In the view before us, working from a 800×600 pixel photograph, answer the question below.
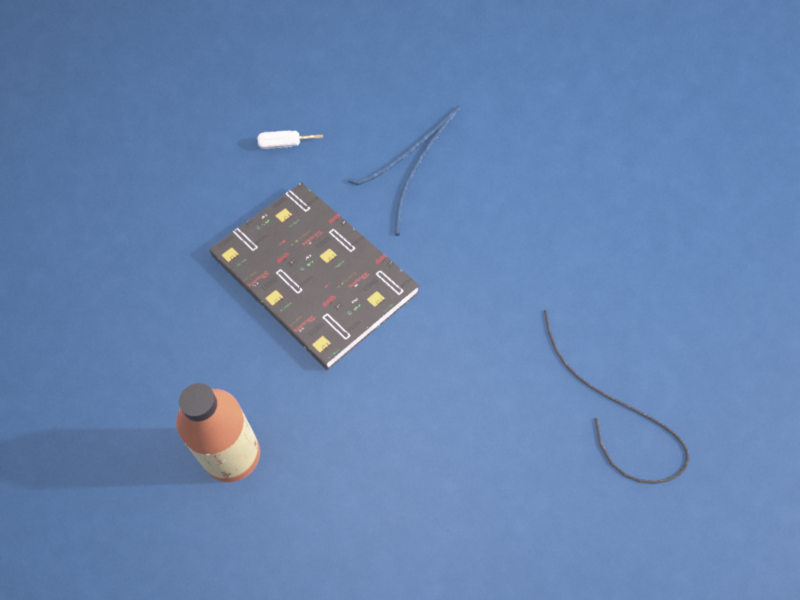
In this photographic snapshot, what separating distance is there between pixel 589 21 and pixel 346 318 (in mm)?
598

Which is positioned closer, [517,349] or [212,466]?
[212,466]

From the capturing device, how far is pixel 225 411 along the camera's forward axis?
0.656m

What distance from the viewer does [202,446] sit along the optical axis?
0.656 m

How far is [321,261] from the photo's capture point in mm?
858

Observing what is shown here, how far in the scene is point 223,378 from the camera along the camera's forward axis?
804mm

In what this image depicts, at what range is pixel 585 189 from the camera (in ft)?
3.045

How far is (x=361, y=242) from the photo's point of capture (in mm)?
871

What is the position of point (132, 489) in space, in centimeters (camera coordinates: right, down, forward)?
(-26.7, 18.9, 74.4)

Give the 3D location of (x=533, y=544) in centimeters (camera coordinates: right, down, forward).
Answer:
(12.8, 23.5, 71.6)

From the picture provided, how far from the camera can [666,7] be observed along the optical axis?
43.07 inches

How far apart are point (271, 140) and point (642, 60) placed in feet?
1.727

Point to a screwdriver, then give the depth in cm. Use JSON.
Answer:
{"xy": [281, 139], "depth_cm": 94.9}

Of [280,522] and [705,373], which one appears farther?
[705,373]

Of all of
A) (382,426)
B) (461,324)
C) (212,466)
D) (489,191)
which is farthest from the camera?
(489,191)

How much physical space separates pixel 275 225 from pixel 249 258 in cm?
5.3

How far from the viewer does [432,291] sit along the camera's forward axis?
0.856 meters
